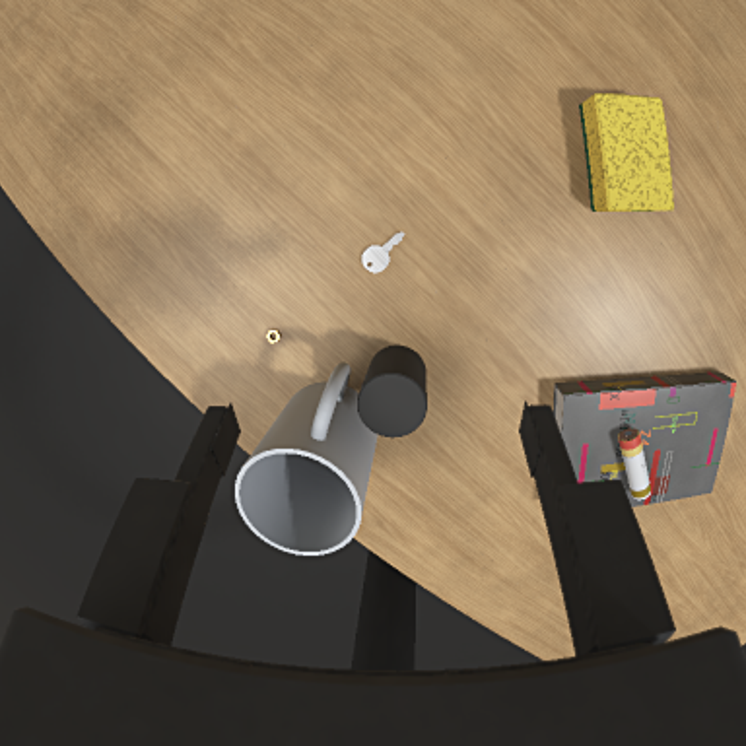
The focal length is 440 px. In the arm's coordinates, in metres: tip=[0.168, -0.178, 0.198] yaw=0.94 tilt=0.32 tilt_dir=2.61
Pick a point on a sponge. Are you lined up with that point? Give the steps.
Sponge: at (626, 154)
Going straight down, the gripper lands at: (403, 303)
Gap right in the image ≈ 0.157 m
Gap up in the image ≈ 0.119 m
Image right, in the arm's axes = (cos(yaw), sin(yaw)) = (cos(0.94), sin(0.94)) = (0.590, 0.808)
Image up, in the arm's axes = (-sin(yaw), cos(yaw)) = (-0.808, 0.590)
Move = gap right × image right + gap up × image up = 0.157 × (0.590, 0.808) + 0.119 × (-0.808, 0.590) = (-0.004, 0.197) m
Goal = tip + move = (0.168, -0.178) + (-0.004, 0.197) = (0.164, 0.019) m
Length of the move = √((-0.004)² + 0.197²) = 0.197 m
Lined up (within 0.02 m)? 0.197 ≥ 0.02, so no
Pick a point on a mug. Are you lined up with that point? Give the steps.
Mug: at (304, 486)
Going straight down, the gripper lands at: (403, 303)
Gap right in the image ≈ -0.080 m
Gap up in the image ≈ -0.138 m
Image right, in the arm's axes = (cos(yaw), sin(yaw)) = (cos(0.94), sin(0.94)) = (0.590, 0.808)
Image up, in the arm's axes = (-sin(yaw), cos(yaw)) = (-0.808, 0.590)
Move = gap right × image right + gap up × image up = -0.080 × (0.590, 0.808) + (-0.138) × (-0.808, 0.590) = (0.064, -0.146) m
Goal = tip + move = (0.168, -0.178) + (0.064, -0.146) = (0.232, -0.324) m
Length of the move = √(0.064² + (-0.146)²) = 0.159 m
Lined up (within 0.02 m)? 0.159 ≥ 0.02, so no
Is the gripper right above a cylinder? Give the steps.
Cylinder: at (393, 393)
Going straight down, the gripper lands at: (403, 303)
Gap right in the image ≈ -0.004 m
Gap up in the image ≈ -0.045 m
Image right, in the arm's axes = (cos(yaw), sin(yaw)) = (cos(0.94), sin(0.94)) = (0.590, 0.808)
Image up, in the arm's axes = (-sin(yaw), cos(yaw)) = (-0.808, 0.590)
Move = gap right × image right + gap up × image up = -0.004 × (0.590, 0.808) + (-0.045) × (-0.808, 0.590) = (0.034, -0.030) m
Goal = tip + move = (0.168, -0.178) + (0.034, -0.030) = (0.202, -0.208) m
Length of the move = √(0.034² + (-0.030)²) = 0.045 m
Lined up (within 0.02 m)? 0.045 ≥ 0.02, so no
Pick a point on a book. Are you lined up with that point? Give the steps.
Book: at (665, 426)
Going straight down, the gripper lands at: (403, 303)
Gap right in the image ≈ 0.222 m
Gap up in the image ≈ -0.093 m
Image right, in the arm's axes = (cos(yaw), sin(yaw)) = (cos(0.94), sin(0.94)) = (0.590, 0.808)
Image up, in the arm's axes = (-sin(yaw), cos(yaw)) = (-0.808, 0.590)
Move = gap right × image right + gap up × image up = 0.222 × (0.590, 0.808) + (-0.093) × (-0.808, 0.590) = (0.206, 0.125) m
Goal = tip + move = (0.168, -0.178) + (0.206, 0.125) = (0.374, -0.053) m
Length of the move = √(0.206² + 0.125²) = 0.241 m
Lined up (within 0.02 m)? 0.241 ≥ 0.02, so no
